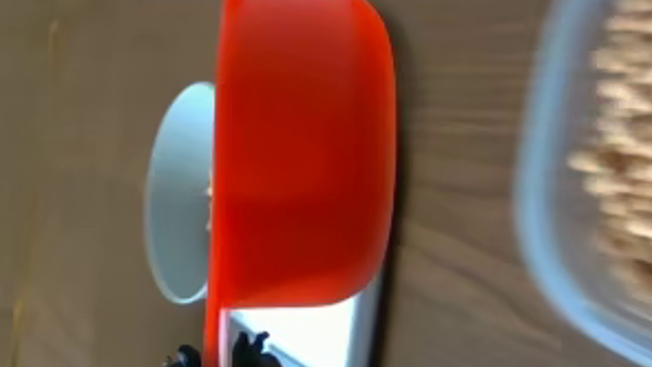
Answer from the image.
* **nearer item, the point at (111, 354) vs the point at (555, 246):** The point at (555, 246).
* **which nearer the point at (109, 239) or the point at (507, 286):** The point at (507, 286).
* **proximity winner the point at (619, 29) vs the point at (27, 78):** The point at (619, 29).
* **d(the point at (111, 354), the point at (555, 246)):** 0.599 m.
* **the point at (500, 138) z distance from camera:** 0.324 m.
